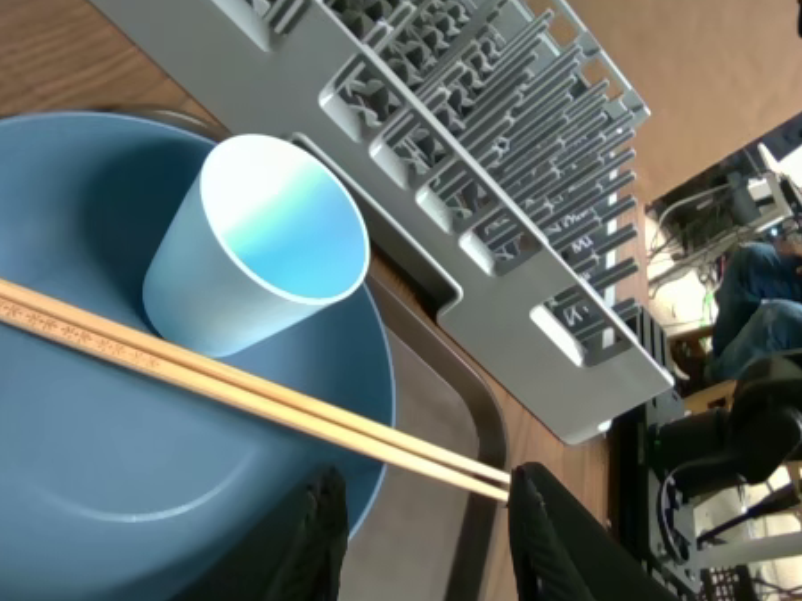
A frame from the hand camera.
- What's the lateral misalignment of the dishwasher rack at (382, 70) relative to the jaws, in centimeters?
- Just about 2.3cm left.
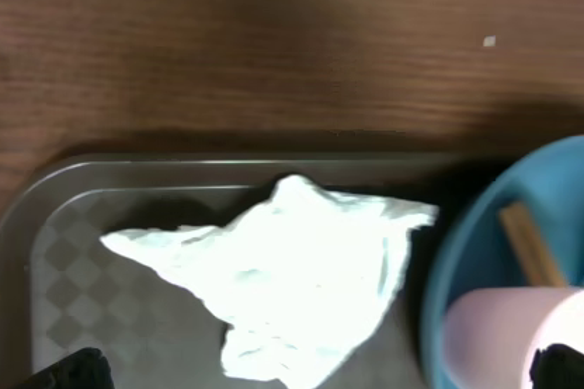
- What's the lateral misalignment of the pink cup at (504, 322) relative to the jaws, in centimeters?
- Just about 8.0cm right.
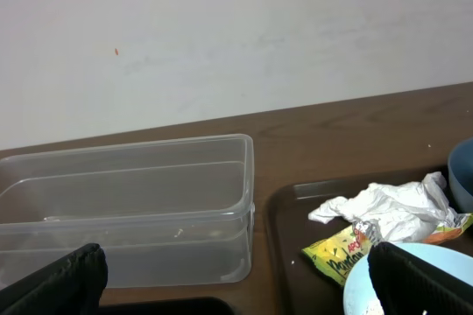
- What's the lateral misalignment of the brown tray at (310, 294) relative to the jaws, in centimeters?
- Just about 6.6cm right.
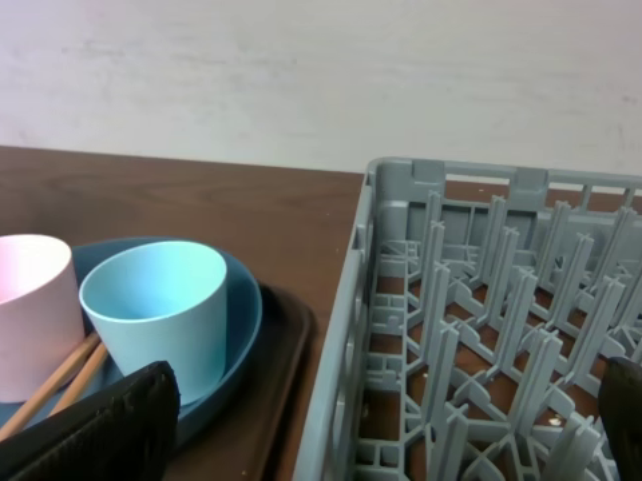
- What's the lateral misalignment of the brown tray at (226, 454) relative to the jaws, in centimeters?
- Just about 8.7cm left.
